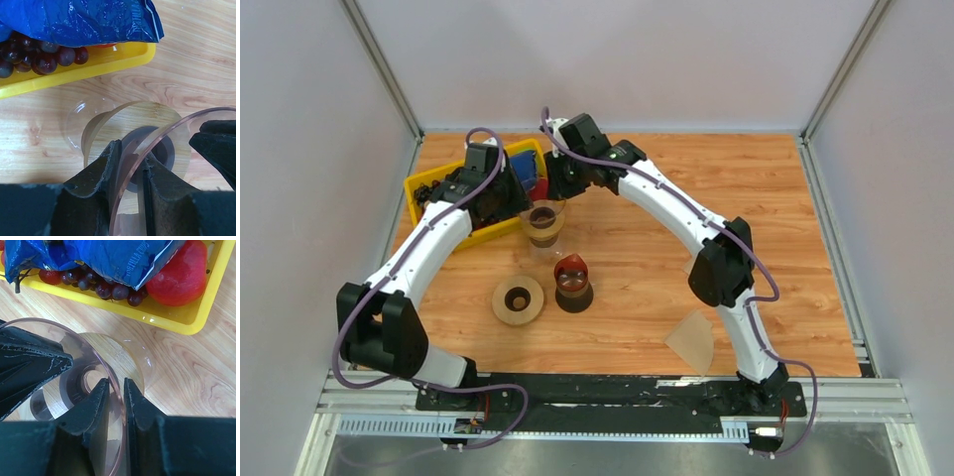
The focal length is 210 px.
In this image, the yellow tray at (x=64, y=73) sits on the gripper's left.
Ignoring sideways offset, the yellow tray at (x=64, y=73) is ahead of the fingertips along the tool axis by 9.2cm.
